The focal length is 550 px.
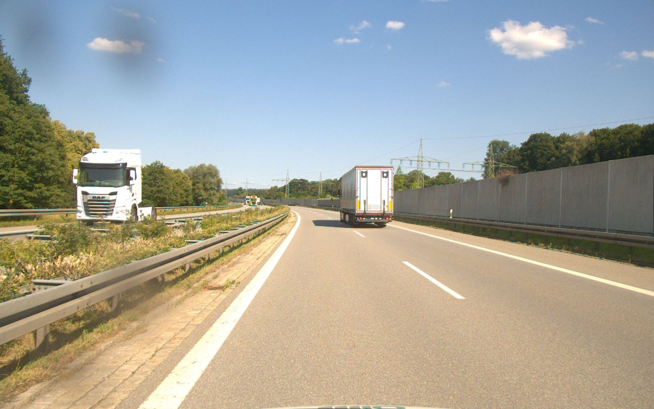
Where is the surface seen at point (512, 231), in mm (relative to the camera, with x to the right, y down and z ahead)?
(9316, 1516, 28511)

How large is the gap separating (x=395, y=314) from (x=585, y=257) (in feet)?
37.1

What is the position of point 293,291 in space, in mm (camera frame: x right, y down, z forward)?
(-704, 1565, 10044)

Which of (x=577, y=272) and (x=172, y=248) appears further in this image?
(x=577, y=272)

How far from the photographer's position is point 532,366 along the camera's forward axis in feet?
17.6

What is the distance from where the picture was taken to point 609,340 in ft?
21.4

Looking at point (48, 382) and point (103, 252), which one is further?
point (103, 252)

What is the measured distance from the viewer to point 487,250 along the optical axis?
63.7 feet

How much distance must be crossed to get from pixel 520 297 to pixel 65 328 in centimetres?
712

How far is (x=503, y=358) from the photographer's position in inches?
222

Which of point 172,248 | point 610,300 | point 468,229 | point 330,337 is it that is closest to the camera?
point 330,337

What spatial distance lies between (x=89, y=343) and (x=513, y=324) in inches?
205

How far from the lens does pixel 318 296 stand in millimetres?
9537

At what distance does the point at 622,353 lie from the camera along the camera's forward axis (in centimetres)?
591

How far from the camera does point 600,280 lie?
38.6 feet

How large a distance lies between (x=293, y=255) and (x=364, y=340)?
1068cm

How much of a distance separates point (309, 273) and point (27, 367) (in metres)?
8.01

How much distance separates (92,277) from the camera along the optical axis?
19.1ft

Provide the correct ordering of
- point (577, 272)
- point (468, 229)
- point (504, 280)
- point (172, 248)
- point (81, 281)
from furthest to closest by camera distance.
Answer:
point (468, 229)
point (577, 272)
point (504, 280)
point (172, 248)
point (81, 281)

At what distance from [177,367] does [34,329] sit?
1383 millimetres

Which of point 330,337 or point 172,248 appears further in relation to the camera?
point 172,248

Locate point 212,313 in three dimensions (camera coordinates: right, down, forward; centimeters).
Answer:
(-173, 153, 789)

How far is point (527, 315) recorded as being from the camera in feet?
26.1
